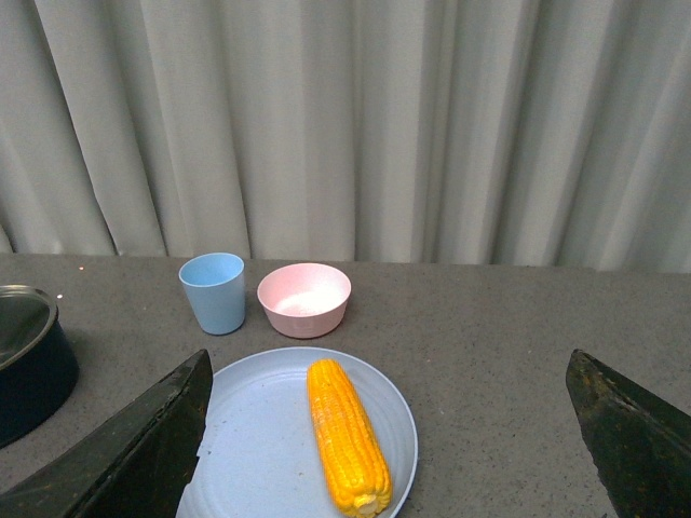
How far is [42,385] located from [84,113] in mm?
360

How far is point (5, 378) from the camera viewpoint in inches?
14.97

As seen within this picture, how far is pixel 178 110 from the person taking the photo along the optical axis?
0.569 m

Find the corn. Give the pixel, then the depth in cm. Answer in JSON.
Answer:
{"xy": [348, 437], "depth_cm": 35.5}

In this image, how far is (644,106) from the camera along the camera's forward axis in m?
0.564

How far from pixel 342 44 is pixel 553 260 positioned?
0.466 metres

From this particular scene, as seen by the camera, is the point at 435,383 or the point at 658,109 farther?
the point at 658,109

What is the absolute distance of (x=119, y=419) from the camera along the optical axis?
0.243 feet

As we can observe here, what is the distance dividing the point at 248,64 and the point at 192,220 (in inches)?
9.72

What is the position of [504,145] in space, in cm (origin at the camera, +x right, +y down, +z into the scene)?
(22.3, -16.8, 60.3)

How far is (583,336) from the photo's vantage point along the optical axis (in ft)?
1.749

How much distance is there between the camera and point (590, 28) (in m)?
0.518

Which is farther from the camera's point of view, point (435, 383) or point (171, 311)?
point (171, 311)

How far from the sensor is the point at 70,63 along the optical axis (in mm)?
540

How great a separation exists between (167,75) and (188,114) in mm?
53

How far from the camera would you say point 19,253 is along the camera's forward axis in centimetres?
74.7

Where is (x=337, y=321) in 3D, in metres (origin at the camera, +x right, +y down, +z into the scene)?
(-0.011, 0.071, 0.542)

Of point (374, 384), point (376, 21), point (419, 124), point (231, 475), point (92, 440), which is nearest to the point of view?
point (92, 440)
